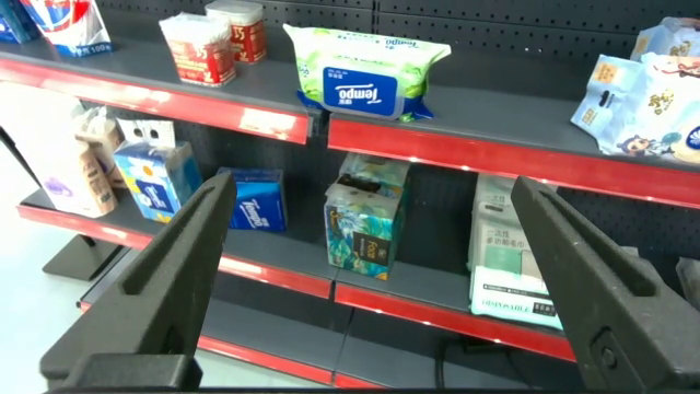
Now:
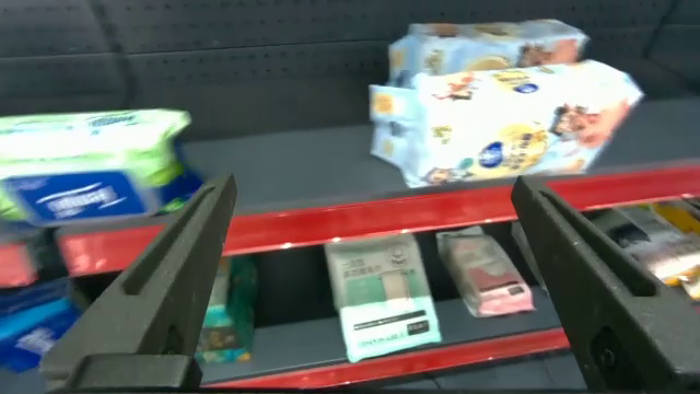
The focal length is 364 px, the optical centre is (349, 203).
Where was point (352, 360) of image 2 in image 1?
[474, 312]
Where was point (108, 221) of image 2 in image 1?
[364, 116]
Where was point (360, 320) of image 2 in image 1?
[491, 282]
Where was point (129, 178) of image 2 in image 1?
[397, 85]
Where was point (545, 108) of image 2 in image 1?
out of view
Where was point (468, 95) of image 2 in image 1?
[698, 74]
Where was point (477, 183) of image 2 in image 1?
[671, 163]
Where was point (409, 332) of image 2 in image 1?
[534, 309]
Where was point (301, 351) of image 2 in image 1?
[429, 290]
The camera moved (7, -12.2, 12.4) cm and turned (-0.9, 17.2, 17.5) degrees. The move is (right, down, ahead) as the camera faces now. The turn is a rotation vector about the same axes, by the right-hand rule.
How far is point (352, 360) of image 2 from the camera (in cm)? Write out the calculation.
Same point in image 1: (474, 312)
Lens distortion: small
Without the rotation = (474, 312) rotated by (0.9, -17.2, -17.5) degrees = (385, 275)
Shift in y = 275 - 360 = -85 px
Pixels from centre = 275 - 203 = 72 px
Depth = (focal length · move down - pixels from centre · move ahead) / shift = (364 · (-12.2) - 72 · 12.4) / (-85) = (-4440.8 - 892.8) / (-85) = -5333.6 / (-85) = 62.7 cm
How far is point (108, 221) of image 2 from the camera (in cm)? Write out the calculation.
Same point in image 1: (364, 116)
Lens distortion: small
Without the rotation = (364, 116) rotated by (0.9, -17.2, -17.5) degrees = (224, 123)
Shift in x = 224 - 108 = 116 px
Pixels from centre = 224 - 349 = -125 px
Depth = (focal length · move right - pixels from centre · move ahead) / shift = (364 · 7 - (-125) · 12.4) / 116 = (2548 - (-1550)) / 116 = 4098 / 116 = 35.3 cm
